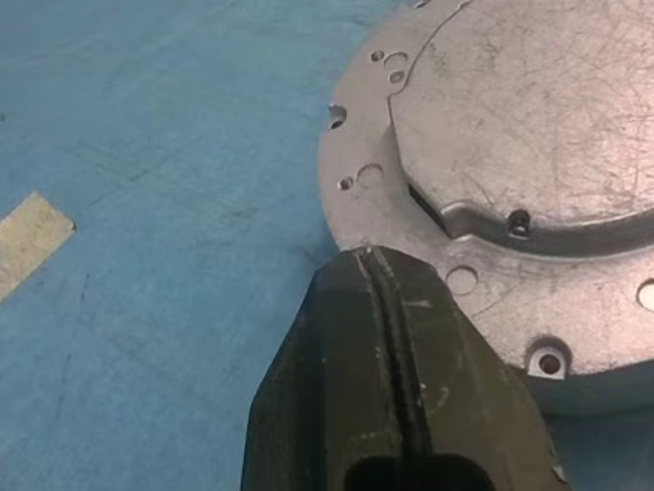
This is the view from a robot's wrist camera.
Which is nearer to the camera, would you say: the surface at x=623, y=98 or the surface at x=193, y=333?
The surface at x=623, y=98, it seems.
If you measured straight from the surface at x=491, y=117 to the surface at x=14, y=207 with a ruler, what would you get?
About 5.4 inches apart.
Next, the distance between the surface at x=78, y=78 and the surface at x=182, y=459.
Just about 6.0 inches.
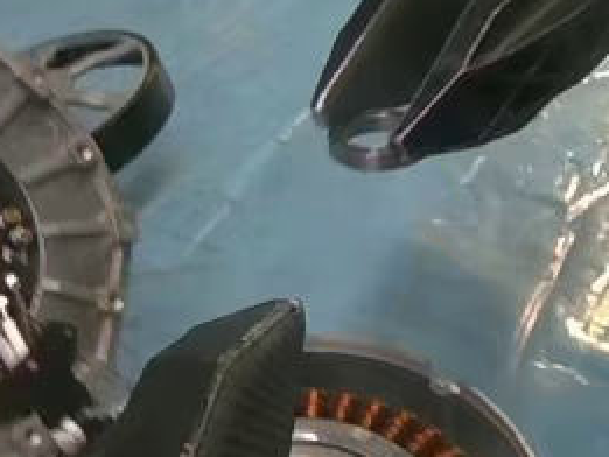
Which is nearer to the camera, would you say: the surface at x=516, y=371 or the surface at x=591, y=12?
The surface at x=591, y=12, it seems.
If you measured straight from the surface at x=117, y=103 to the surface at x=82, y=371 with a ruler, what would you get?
About 4.6 inches apart.
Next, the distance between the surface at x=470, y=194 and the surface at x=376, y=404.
Just about 4.8 inches.
